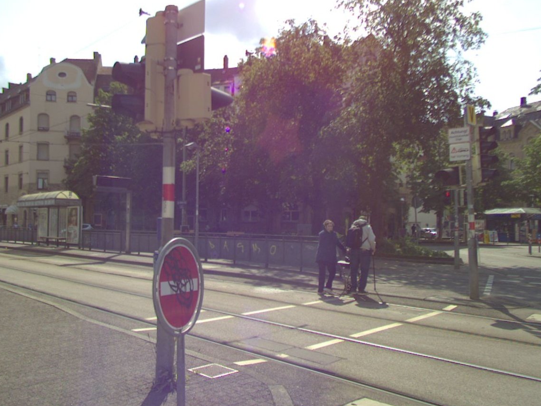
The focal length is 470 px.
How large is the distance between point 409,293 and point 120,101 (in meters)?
7.78

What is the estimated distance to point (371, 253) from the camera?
395 inches

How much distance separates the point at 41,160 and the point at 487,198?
50.7 m

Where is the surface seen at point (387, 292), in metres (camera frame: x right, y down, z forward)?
(2.43, 1.84, 10.35)

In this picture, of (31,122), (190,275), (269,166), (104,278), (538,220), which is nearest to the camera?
(104,278)

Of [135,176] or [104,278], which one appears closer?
[104,278]

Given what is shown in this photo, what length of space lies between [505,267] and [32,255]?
20.5 metres

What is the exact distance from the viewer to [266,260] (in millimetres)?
14728

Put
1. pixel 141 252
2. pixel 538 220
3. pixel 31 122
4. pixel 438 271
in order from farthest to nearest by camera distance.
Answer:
pixel 31 122, pixel 538 220, pixel 141 252, pixel 438 271

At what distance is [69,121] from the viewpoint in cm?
5456

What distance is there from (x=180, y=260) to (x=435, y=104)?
45.1 ft

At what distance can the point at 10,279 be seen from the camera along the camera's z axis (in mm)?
11560

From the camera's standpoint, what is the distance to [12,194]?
56285 millimetres

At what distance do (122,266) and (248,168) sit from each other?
445 inches

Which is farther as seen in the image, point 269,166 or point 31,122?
point 31,122

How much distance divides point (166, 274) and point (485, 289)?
8.39m

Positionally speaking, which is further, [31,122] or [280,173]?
[31,122]

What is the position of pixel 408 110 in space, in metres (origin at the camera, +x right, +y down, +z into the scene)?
(5.41, -3.57, 19.67)

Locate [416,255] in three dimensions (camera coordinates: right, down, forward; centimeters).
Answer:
(590, 209, 2028)

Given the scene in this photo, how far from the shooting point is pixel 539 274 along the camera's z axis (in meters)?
16.3

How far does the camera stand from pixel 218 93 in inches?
154

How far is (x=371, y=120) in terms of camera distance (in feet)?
58.6

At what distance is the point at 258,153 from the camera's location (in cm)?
2432
